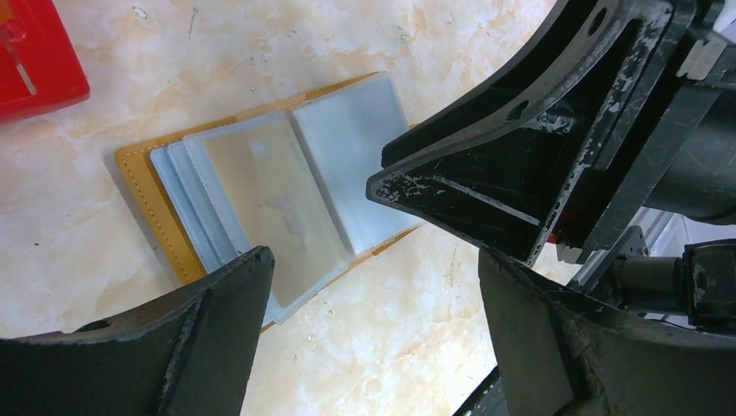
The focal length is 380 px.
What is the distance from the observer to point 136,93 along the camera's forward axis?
16.5 centimetres

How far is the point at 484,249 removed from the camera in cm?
14.7

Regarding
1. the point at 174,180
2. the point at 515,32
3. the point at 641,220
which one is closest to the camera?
the point at 174,180

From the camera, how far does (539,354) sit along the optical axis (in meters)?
0.094

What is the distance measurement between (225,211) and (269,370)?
86 mm

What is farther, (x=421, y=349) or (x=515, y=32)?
(x=515, y=32)

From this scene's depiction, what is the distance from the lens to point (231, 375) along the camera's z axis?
10.7 centimetres

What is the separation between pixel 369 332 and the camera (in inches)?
9.08

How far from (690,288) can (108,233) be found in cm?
47.7

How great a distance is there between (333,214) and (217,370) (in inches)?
4.90

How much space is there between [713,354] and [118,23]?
0.219 meters

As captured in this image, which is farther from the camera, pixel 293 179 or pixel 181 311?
pixel 293 179

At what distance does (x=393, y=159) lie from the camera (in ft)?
0.651

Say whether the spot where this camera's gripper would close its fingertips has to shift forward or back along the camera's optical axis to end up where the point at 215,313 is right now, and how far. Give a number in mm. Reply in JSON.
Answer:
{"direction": "back", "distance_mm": 54}

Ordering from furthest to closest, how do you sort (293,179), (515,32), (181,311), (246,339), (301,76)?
(515,32), (301,76), (293,179), (246,339), (181,311)

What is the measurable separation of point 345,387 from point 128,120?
7.01 inches

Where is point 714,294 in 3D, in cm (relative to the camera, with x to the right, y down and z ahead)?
(31.4, 8.0, 34.2)

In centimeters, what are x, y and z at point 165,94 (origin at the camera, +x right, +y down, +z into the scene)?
(-9.7, -5.3, 17.3)

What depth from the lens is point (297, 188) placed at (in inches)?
7.70

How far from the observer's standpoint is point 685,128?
0.110 metres

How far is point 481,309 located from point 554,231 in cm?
16.2

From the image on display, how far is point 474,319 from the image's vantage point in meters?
0.292

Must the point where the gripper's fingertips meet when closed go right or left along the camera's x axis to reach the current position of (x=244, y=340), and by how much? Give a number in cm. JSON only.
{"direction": "left", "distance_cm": 4.1}

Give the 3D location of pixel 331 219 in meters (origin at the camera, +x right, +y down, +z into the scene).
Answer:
(-0.024, 0.007, 0.213)

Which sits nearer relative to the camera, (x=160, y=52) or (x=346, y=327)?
(x=160, y=52)

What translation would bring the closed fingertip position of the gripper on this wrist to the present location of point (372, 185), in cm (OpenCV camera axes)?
(-0.1, -3.0, 2.6)

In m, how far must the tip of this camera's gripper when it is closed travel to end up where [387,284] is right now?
0.098
